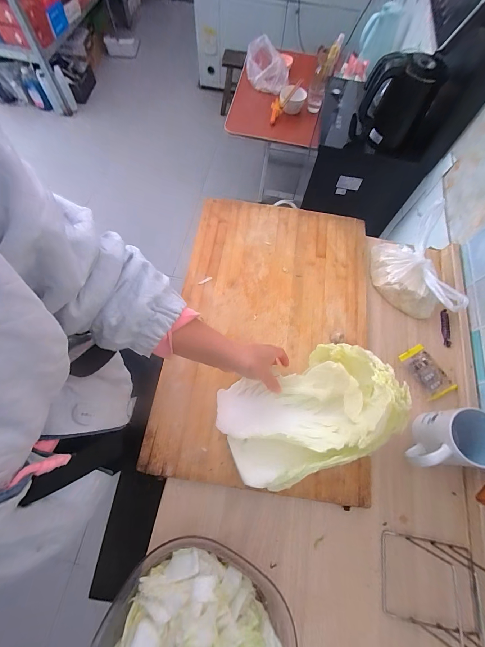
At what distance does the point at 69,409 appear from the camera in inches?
13.32

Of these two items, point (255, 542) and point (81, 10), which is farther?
point (81, 10)

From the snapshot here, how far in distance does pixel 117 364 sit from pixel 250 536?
1.091 feet

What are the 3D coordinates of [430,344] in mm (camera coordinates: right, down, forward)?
(366, 40, 544)

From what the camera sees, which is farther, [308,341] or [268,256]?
[268,256]

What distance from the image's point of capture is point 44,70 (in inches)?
61.02

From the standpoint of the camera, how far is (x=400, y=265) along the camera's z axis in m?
0.549

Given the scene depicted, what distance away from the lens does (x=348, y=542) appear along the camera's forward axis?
1.372 ft

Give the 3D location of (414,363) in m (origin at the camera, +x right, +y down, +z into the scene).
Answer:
(0.320, 0.075, 0.519)

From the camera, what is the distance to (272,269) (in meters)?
0.573

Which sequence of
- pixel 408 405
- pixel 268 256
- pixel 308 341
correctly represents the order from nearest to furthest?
pixel 408 405 → pixel 308 341 → pixel 268 256

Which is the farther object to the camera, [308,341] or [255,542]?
[308,341]

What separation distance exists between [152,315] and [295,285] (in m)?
0.335

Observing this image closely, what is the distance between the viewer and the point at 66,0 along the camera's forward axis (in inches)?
62.58

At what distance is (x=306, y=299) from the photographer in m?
0.548

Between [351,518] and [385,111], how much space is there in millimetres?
923

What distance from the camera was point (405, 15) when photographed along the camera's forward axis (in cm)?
125.2

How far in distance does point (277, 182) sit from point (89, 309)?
1.877m

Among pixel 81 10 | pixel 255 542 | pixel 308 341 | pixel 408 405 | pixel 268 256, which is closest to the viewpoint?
pixel 408 405

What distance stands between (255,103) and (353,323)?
120.0 centimetres

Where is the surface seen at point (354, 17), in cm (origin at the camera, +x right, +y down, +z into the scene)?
(63.5, -173.5, 157.9)

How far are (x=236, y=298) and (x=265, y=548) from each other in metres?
0.407

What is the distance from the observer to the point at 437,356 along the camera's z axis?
0.537 m
